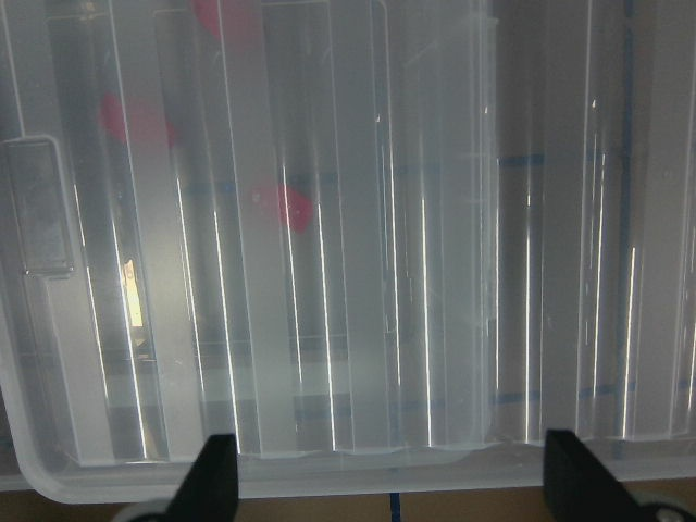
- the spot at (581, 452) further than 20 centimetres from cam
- Nope
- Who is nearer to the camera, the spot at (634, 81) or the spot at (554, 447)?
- The spot at (554, 447)
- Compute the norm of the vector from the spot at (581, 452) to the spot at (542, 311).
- 20.0 centimetres
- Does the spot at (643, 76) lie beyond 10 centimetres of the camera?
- Yep
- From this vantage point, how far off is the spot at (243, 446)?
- 33.8 centimetres
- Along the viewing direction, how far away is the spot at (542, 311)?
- 31.9 centimetres
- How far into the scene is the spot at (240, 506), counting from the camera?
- 47.5 centimetres
